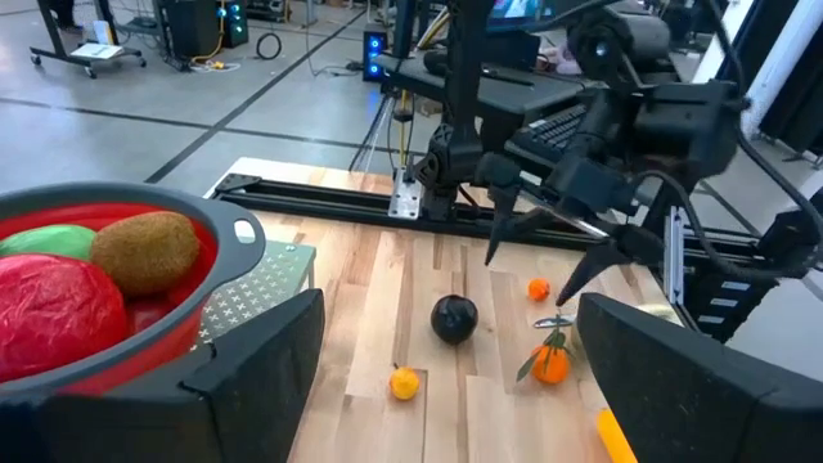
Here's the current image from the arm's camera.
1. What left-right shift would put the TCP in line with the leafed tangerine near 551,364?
Roughly 14.3 centimetres right for the leafed tangerine near 551,364.
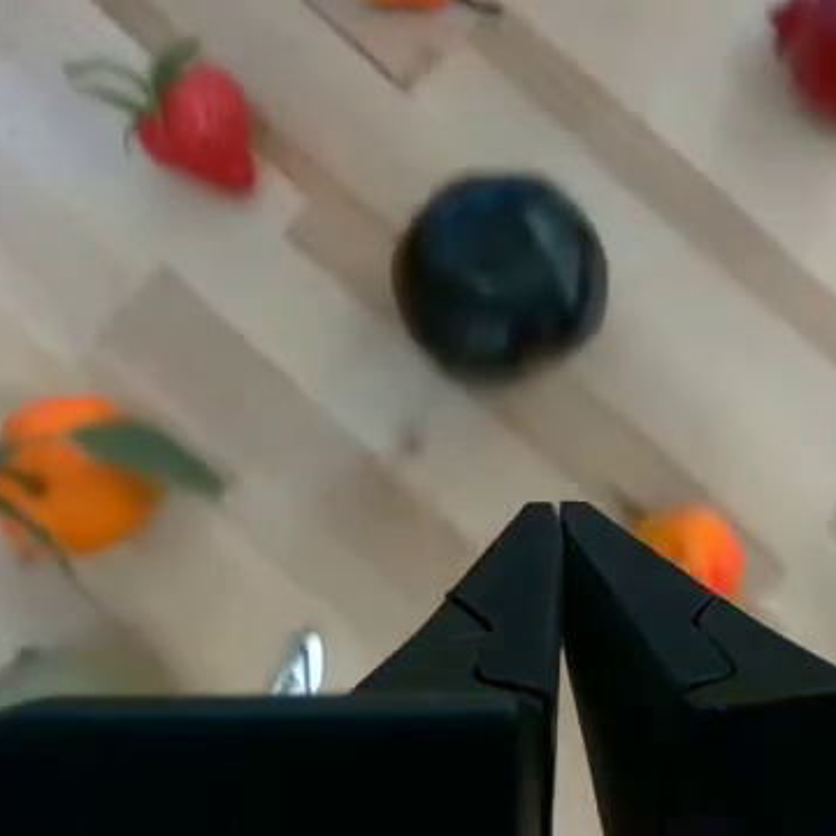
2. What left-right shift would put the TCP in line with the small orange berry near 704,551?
Roughly 4.6 centimetres right for the small orange berry near 704,551.
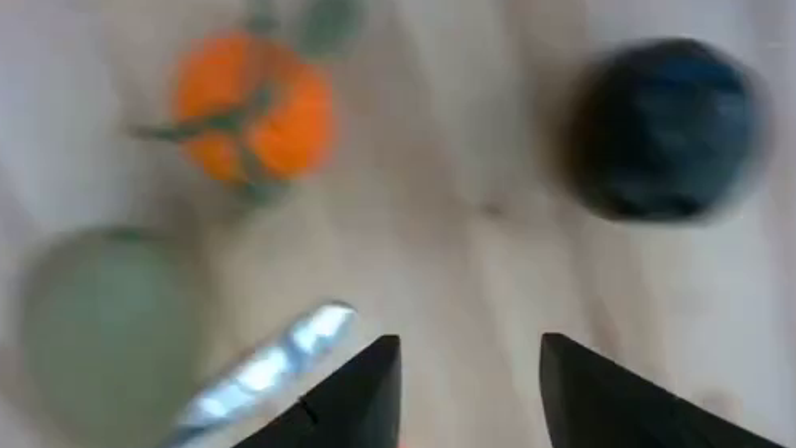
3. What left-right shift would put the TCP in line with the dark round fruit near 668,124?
Roughly 5.3 centimetres right for the dark round fruit near 668,124.
